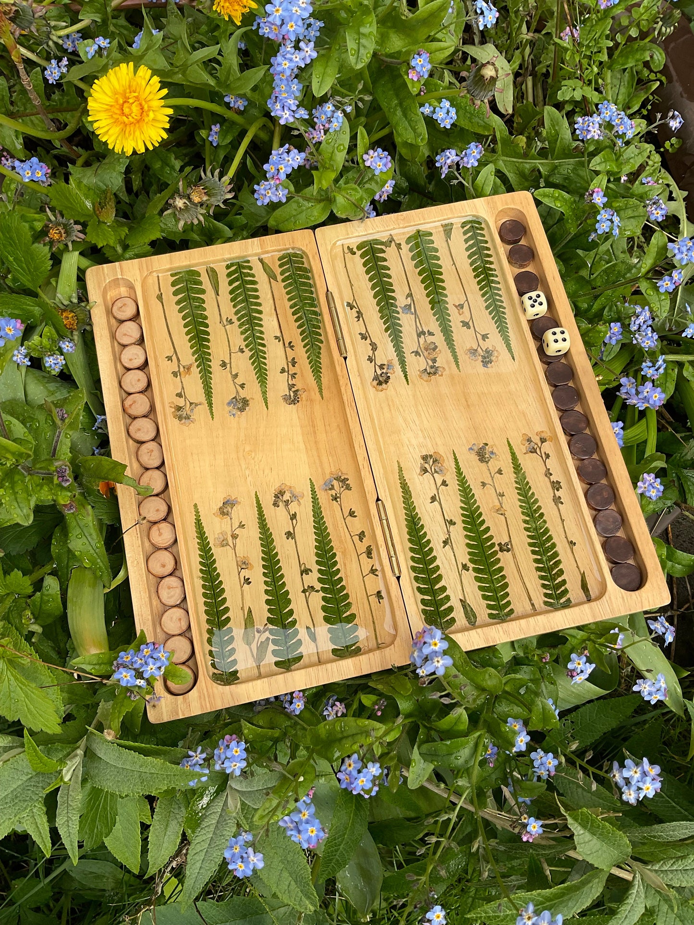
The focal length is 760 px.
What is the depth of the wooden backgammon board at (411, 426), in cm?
38.7
